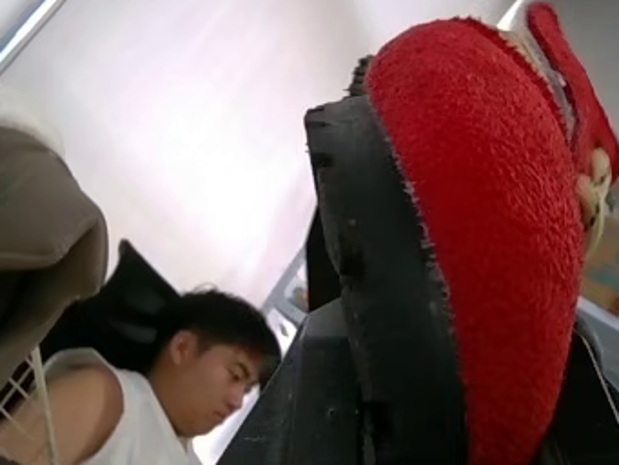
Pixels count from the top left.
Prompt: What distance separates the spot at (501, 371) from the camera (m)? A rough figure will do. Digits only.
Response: 0.06

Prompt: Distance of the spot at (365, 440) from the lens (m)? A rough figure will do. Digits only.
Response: 0.06

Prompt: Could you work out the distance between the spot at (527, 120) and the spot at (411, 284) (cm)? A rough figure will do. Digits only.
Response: 2

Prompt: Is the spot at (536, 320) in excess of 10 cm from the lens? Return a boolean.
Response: false

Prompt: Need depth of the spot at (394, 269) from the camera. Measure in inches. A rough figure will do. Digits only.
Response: 3

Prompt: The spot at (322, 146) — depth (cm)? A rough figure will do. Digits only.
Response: 8

